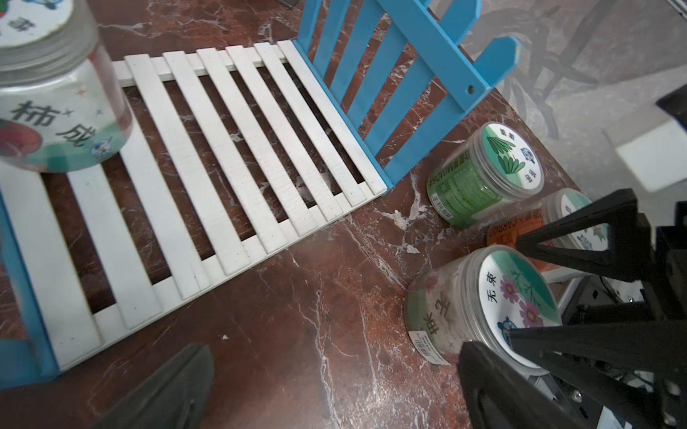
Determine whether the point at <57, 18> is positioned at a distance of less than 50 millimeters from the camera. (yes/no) no
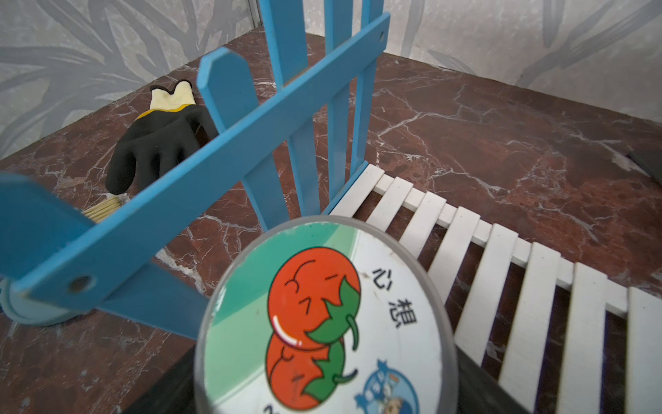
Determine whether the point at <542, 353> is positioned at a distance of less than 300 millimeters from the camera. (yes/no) yes
